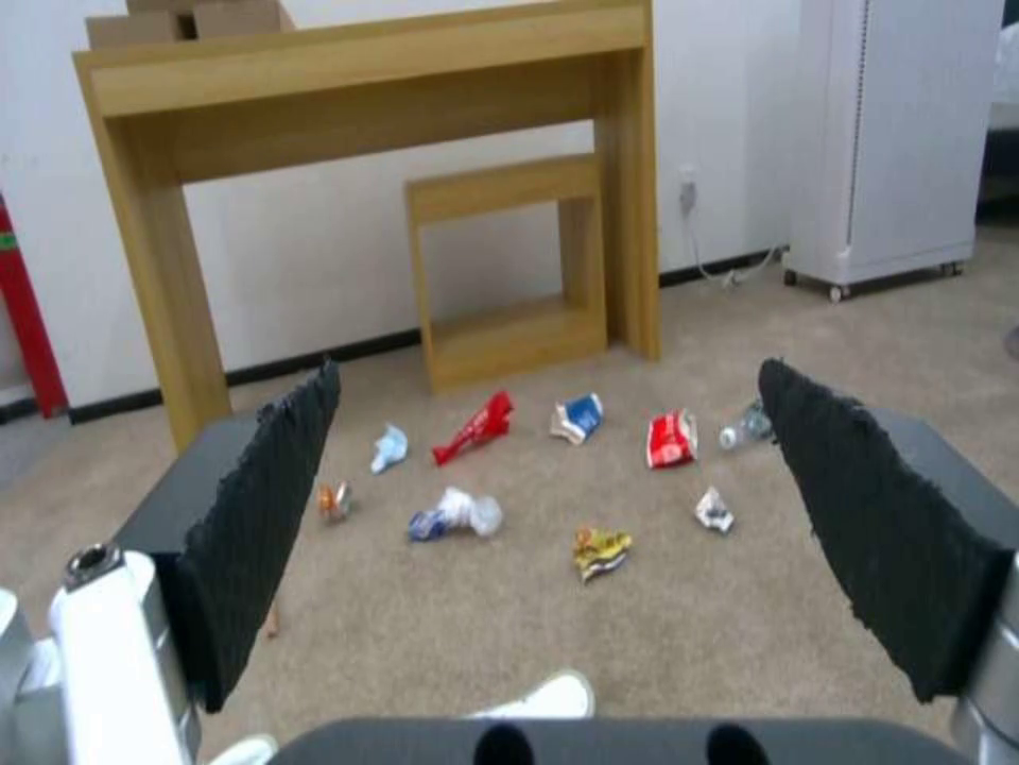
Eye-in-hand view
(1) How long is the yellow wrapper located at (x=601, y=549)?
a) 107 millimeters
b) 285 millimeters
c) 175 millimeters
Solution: a
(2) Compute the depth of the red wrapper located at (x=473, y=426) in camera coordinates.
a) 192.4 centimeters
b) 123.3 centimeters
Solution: b
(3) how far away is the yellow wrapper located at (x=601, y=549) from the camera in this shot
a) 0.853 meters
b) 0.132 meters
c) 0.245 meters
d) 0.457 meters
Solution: a
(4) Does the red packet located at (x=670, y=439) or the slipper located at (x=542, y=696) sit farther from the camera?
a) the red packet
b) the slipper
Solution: a
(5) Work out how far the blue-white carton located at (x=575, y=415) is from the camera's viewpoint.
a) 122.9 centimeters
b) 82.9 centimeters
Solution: a
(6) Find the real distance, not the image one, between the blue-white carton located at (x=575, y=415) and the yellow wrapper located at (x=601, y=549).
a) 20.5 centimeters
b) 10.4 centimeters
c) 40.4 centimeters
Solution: c
